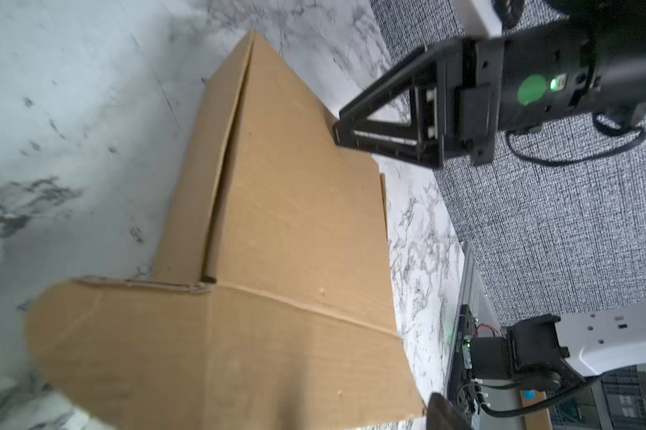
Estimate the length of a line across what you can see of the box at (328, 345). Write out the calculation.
Real size: about 19.8 cm
Opposite edges: (167, 219), (420, 417)
Size in pixels = sqrt((420 - 167)^2 + (417 - 219)^2) = 321 px
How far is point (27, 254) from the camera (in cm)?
10.6
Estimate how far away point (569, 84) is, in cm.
15.9
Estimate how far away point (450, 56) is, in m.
0.15
